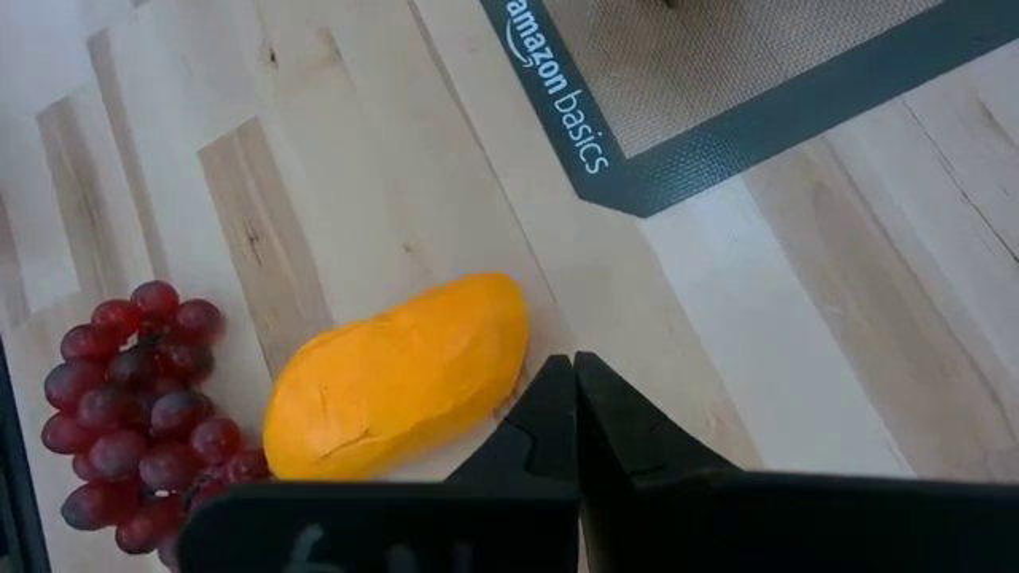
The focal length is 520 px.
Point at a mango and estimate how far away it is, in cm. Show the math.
Position in the image: (398, 379)
Edge pixels: (262, 439), (527, 332)
Span in the image = sqrt((527 - 262)^2 + (439 - 332)^2) = 286 px
Physical span ≈ 10.3 cm
Depth = focal length * physical span / span in the image = 520 * 10.3 / 286 = 18.7 cm
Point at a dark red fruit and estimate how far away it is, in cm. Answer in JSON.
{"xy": [75, 376], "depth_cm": 19.9}
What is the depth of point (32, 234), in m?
0.27
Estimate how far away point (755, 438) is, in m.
0.19
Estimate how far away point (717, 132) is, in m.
0.21
